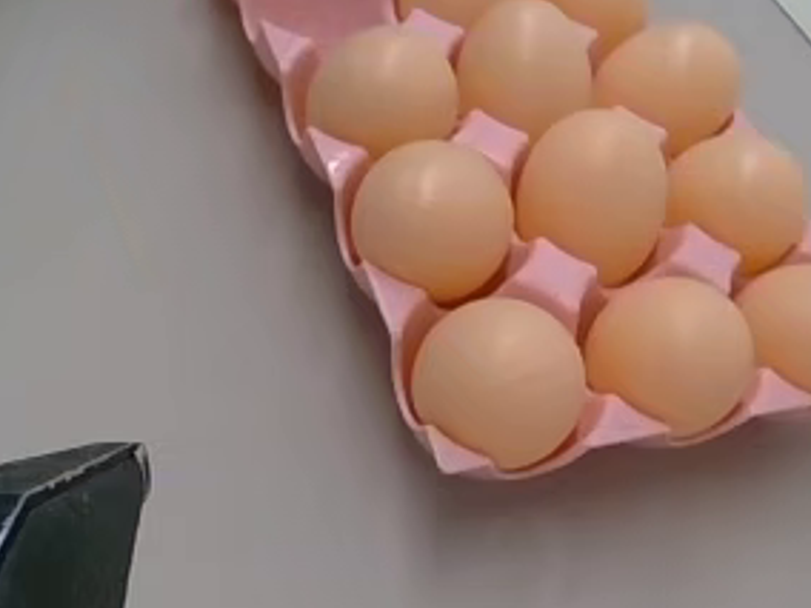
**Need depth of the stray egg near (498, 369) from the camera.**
24.1 cm

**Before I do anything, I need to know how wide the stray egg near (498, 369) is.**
3.7 cm

